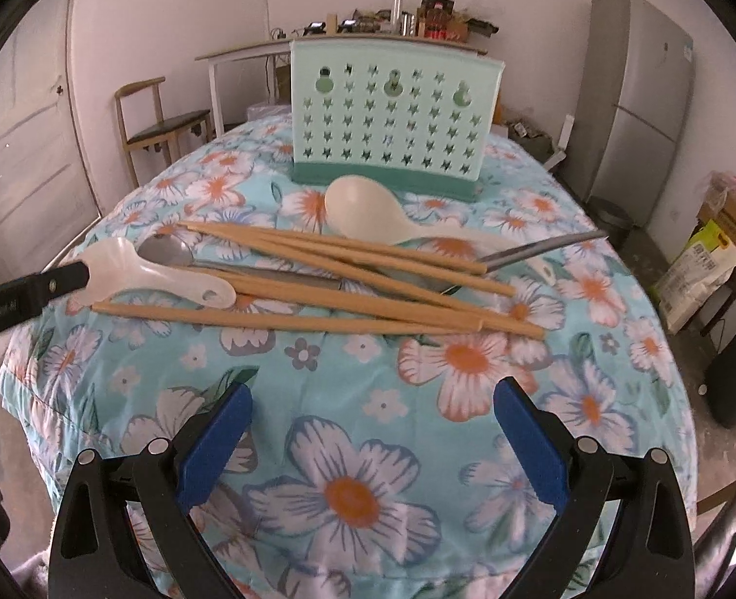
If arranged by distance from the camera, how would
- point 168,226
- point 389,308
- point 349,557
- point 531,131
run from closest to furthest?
point 349,557
point 389,308
point 168,226
point 531,131

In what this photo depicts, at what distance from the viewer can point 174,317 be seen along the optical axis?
146mm

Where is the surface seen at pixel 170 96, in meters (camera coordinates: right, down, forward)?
(-1.205, -1.234, 1.207)

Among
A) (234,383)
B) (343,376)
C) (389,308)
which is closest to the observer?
(234,383)

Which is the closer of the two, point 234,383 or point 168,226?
point 234,383

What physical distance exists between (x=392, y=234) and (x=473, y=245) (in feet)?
0.206

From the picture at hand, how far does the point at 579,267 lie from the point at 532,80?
2.278 meters

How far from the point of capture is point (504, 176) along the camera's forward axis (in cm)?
31.2

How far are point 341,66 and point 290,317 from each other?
21.2 cm

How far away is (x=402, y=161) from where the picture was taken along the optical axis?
25.9 cm

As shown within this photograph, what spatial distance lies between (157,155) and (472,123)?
187.3 cm

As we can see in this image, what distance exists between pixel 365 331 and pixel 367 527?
0.093 meters

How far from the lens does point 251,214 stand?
0.707 feet

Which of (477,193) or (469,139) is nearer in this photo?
(469,139)

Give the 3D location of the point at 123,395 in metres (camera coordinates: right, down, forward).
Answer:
(-0.122, 0.047, 0.106)

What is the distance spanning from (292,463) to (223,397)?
0.037m

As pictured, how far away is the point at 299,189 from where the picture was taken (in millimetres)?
230

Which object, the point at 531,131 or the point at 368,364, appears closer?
the point at 368,364

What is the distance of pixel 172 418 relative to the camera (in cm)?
9.9

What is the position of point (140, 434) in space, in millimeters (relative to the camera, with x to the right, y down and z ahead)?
(-98, 58, 91)

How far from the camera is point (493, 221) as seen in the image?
23.6 centimetres

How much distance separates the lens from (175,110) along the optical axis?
129.9 cm

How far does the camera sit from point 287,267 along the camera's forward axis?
0.603 feet
